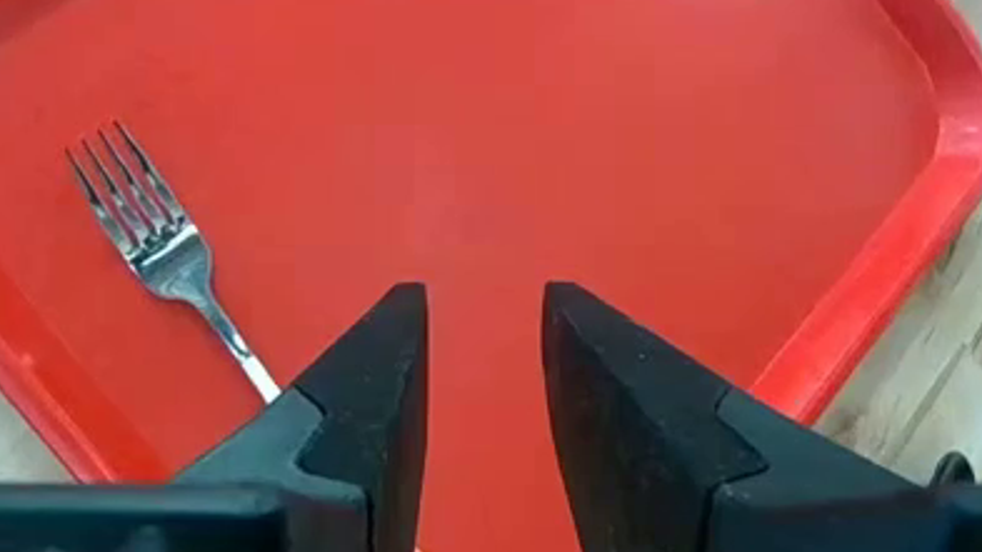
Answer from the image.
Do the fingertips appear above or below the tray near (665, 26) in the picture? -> In the picture, the fingertips are below the tray near (665, 26).
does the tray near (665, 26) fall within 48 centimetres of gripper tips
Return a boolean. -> True
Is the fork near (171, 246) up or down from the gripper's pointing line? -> It's down in the gripper's frame.
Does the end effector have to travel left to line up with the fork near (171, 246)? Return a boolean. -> True
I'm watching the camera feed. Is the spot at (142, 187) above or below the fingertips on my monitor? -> In the image, the spot at (142, 187) is above the fingertips.
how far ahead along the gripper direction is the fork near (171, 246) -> That'd be 0.163 metres.
